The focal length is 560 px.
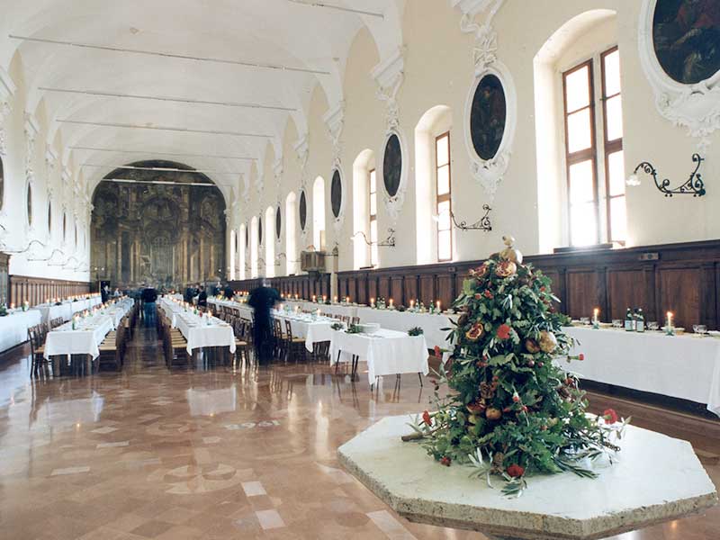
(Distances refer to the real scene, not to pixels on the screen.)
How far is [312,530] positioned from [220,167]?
32.6m

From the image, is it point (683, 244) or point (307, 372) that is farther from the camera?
point (307, 372)

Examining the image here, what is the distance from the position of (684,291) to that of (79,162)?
29898 mm

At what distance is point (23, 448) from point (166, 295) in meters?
26.7

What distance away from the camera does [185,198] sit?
119ft

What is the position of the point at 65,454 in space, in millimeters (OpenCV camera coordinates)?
(-2527, 1578, 4758)

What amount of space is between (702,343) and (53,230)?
76.1ft

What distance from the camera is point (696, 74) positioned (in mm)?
6113

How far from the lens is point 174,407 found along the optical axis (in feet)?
21.6

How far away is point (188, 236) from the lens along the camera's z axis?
120 feet

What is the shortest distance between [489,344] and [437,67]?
34.0 feet

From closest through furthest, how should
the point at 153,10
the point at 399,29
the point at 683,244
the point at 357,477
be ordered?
the point at 357,477
the point at 683,244
the point at 399,29
the point at 153,10

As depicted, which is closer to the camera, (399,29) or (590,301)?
(590,301)

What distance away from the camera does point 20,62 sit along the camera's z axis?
15.8m

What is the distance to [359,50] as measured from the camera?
15648mm

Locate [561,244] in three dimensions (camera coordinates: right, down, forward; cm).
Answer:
(319, -41, 880)

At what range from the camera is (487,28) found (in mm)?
9648

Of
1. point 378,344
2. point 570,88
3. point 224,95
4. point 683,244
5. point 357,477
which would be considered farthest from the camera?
point 224,95

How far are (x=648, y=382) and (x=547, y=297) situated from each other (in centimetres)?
422

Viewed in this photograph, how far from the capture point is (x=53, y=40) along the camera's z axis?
549 inches

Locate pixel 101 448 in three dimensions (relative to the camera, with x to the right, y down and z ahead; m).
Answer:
(-2.29, 1.58, 4.90)

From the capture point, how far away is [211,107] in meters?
23.8
